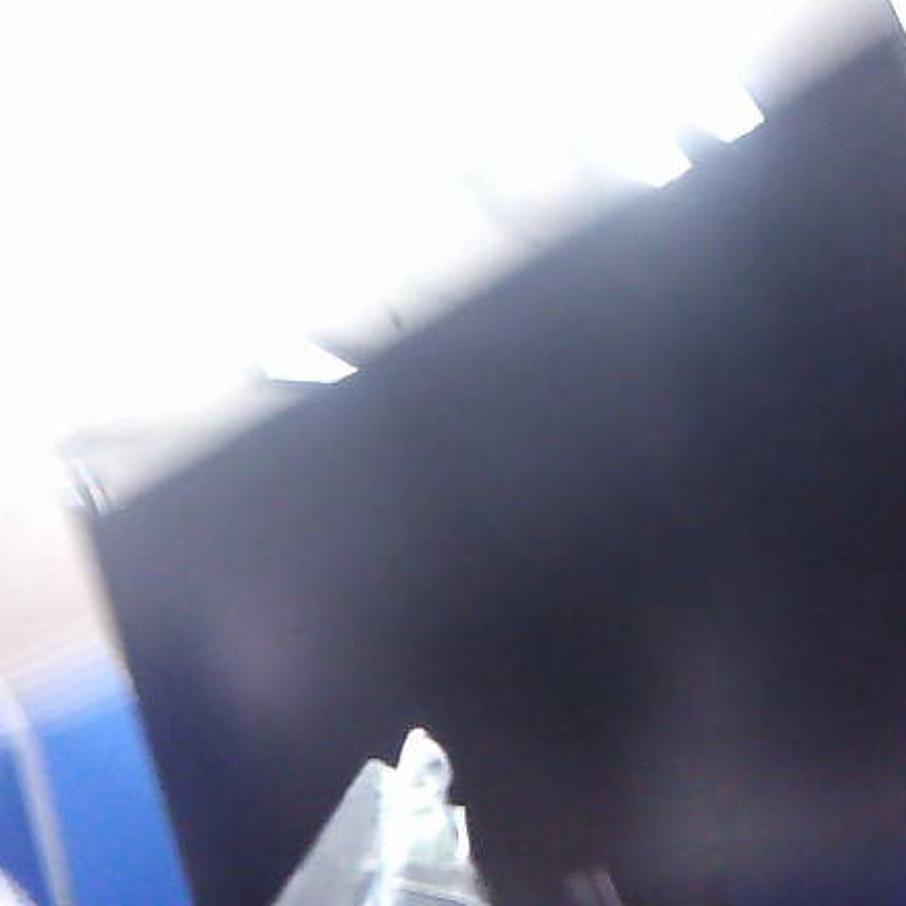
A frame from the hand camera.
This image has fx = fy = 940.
So how far away from us is the dark monitor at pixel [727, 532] in this picture?
1. 1532 millimeters
2. 853 millimeters
3. 2751 millimeters
4. 475 millimeters
4. 475 millimeters
How far to the left or right of where the gripper is pointing is the dark monitor?
1. right by 125 millimeters
2. left by 125 millimeters
1. right by 125 millimeters
